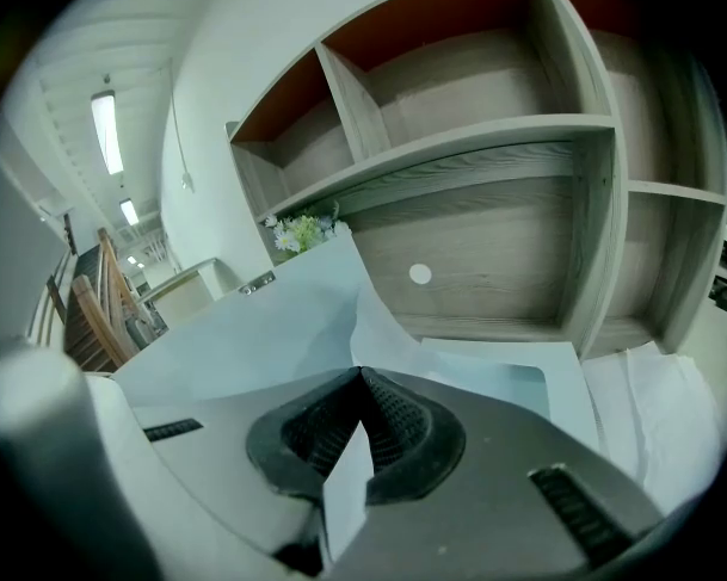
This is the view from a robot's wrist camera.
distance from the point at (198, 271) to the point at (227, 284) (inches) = 21
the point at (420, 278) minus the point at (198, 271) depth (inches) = -12
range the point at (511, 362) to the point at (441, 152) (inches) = 12
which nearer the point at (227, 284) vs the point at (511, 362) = point at (511, 362)
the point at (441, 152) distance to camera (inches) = 7
